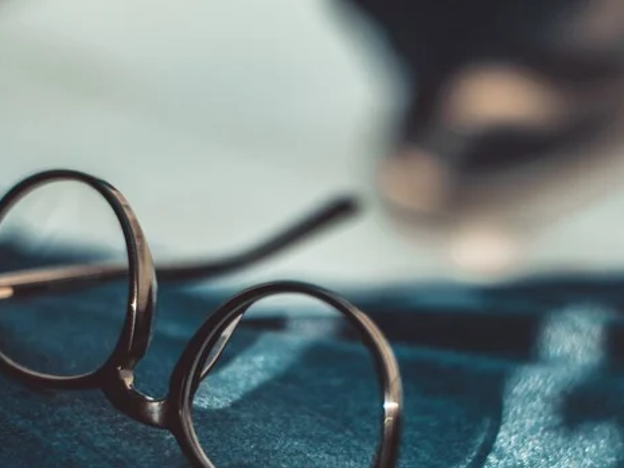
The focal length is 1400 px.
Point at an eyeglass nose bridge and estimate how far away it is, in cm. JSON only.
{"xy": [135, 400], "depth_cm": 28.5}
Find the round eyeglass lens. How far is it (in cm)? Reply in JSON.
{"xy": [291, 404], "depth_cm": 31.8}
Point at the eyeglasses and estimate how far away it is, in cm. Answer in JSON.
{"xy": [211, 344], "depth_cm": 28.2}
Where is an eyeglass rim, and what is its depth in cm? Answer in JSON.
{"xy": [389, 426], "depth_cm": 26.4}
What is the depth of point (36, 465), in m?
0.279
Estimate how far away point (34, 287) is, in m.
0.345
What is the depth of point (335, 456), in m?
0.298
